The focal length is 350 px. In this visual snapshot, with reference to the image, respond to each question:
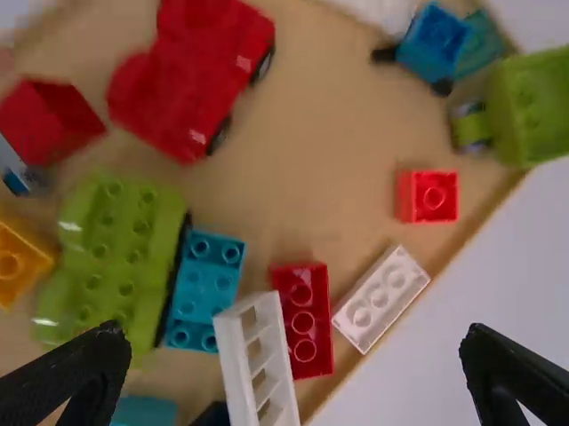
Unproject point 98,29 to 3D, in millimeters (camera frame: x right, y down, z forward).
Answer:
(-112, -108, 199)

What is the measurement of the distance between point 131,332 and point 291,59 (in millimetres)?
183

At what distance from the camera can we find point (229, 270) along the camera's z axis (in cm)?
19.1

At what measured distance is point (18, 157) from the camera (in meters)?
0.174

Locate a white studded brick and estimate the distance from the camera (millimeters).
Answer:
(381,297), 218 millimeters

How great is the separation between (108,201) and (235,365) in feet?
0.343

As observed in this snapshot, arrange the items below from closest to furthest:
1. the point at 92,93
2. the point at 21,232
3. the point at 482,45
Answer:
the point at 21,232 < the point at 92,93 < the point at 482,45

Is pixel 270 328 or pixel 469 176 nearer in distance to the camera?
pixel 270 328

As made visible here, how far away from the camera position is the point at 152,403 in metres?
0.199

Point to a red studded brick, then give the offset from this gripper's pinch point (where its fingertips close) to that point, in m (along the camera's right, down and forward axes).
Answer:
(303,320), offset (0.006, 0.025, 0.103)

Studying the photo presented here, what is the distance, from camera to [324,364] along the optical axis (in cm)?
20.2

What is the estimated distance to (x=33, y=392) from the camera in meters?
0.062

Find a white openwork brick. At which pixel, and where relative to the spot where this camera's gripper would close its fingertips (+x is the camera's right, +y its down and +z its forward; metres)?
(260, 359), offset (-0.016, 0.039, 0.081)

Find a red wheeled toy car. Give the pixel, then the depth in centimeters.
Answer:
[191,72], 18.3 centimeters

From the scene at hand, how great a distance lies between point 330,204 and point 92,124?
0.145 metres

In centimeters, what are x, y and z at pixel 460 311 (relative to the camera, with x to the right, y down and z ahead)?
(12.0, 6.7, 24.5)

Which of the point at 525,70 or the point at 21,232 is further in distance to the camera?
the point at 525,70

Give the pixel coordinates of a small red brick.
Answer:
(428,196)

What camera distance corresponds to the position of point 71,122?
0.174 metres

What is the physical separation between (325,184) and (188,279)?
0.101 metres

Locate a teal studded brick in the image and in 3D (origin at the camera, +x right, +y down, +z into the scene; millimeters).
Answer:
[204, 287], at (-48, 39, 189)

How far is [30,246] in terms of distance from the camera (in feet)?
0.562

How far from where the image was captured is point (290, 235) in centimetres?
21.9
